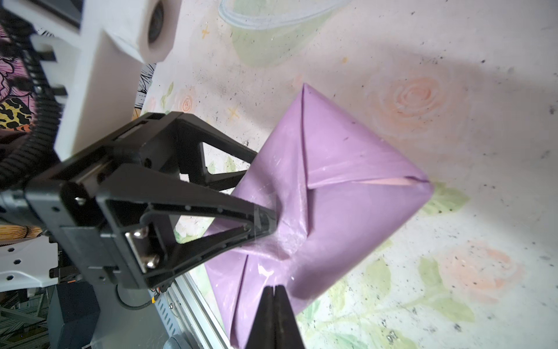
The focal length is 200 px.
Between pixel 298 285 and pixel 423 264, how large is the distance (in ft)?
0.489

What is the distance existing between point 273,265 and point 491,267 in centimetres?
18.3

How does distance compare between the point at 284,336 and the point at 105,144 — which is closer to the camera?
the point at 284,336

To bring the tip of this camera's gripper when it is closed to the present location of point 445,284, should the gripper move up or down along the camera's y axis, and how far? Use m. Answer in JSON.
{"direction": "down", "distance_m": 0.031}

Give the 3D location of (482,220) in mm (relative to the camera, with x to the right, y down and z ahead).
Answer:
(172, 27, 161)

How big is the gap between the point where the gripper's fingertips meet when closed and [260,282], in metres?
0.021

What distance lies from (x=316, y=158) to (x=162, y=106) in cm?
46.8

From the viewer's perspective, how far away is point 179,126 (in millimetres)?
145

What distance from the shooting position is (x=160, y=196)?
3.43 inches

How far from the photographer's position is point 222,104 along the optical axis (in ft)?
1.110

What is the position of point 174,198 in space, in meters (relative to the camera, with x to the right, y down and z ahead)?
(-0.045, 0.006, 0.089)

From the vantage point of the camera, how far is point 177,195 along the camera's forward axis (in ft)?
0.299

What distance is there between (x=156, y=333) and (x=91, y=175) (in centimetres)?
45.4

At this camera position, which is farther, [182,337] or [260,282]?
[182,337]

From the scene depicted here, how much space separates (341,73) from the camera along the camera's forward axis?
0.757ft

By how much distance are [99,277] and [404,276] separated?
0.236 meters

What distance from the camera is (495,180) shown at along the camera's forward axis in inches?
6.22

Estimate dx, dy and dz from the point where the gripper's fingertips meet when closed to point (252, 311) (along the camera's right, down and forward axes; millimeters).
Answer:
(-12, 19, 20)

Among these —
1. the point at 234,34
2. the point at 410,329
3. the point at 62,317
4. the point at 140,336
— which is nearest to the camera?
the point at 410,329

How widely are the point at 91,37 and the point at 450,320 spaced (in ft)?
0.957

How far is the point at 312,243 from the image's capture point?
9.9 cm

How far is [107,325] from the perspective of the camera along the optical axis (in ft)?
1.756

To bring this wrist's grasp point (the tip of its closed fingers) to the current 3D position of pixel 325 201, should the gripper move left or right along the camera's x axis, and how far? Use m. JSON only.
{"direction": "right", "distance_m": 0.027}

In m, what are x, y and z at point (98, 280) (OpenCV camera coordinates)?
(-0.095, 0.048, 0.106)

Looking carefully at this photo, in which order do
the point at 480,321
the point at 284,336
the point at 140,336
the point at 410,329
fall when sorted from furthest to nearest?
the point at 140,336 > the point at 410,329 > the point at 480,321 > the point at 284,336

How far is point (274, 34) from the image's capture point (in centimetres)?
28.8

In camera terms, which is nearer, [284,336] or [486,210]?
[284,336]
